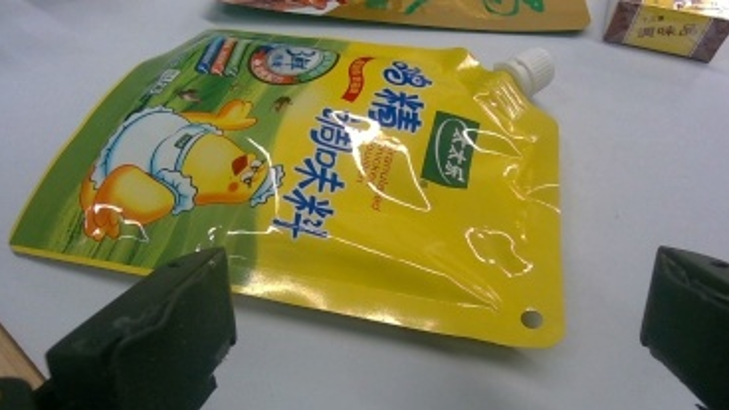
Need the yellow spouted pouch's length.
Options: 201 millimetres | 126 millimetres
Answer:
201 millimetres
